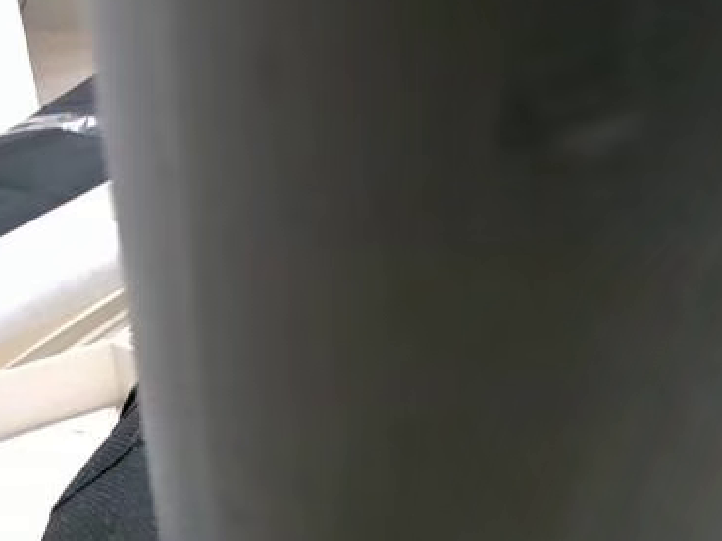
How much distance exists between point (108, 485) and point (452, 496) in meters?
0.038

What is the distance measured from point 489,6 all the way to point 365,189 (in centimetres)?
1.2

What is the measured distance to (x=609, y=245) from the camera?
0.150 ft

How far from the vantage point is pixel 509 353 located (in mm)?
48

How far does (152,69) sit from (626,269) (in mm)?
31

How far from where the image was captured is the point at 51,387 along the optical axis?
323mm

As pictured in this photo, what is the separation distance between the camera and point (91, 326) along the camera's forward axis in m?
0.340

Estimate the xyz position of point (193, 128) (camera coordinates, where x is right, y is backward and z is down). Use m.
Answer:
(-0.010, -0.048, -0.009)

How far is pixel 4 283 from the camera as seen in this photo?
1.061 ft

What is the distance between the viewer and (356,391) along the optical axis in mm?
51

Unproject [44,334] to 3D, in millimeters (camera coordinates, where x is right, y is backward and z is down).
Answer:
(-132, -329, 27)

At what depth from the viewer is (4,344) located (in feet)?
1.020

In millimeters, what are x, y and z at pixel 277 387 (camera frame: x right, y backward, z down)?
(-5, -53, 8)

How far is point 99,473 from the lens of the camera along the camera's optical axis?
0.079m

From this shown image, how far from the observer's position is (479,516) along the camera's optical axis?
54 mm
